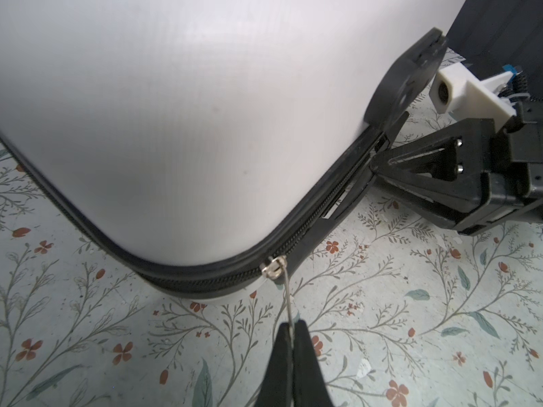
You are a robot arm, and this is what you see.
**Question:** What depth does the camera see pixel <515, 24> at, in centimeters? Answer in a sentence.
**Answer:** The distance between the camera and pixel <515, 24> comes out to 43.8 cm.

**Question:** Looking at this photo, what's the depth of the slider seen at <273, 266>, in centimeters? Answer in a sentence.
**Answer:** The camera sees the slider seen at <273, 266> at a depth of 11.3 cm.

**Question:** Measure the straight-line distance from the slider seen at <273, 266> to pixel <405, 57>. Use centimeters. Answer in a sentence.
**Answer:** Measured point to point, the slider seen at <273, 266> and pixel <405, 57> are 13.6 cm apart.

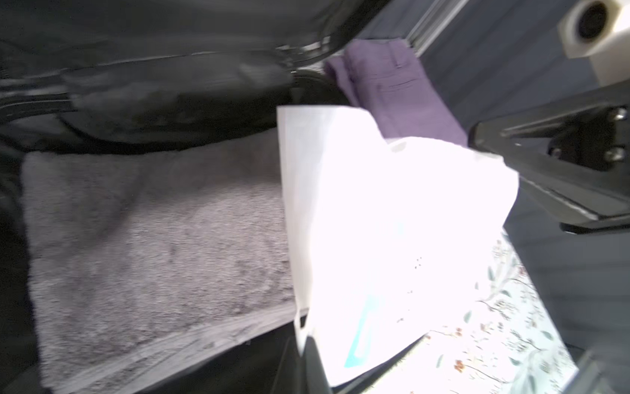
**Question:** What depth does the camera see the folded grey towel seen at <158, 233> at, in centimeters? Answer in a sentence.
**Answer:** The distance between the camera and the folded grey towel seen at <158, 233> comes out to 24.1 cm.

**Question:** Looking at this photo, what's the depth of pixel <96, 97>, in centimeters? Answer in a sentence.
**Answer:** The camera sees pixel <96, 97> at a depth of 21.8 cm.

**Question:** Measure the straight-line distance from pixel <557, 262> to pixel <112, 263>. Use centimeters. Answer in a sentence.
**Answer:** Measured point to point, pixel <557, 262> and pixel <112, 263> are 74.8 cm apart.

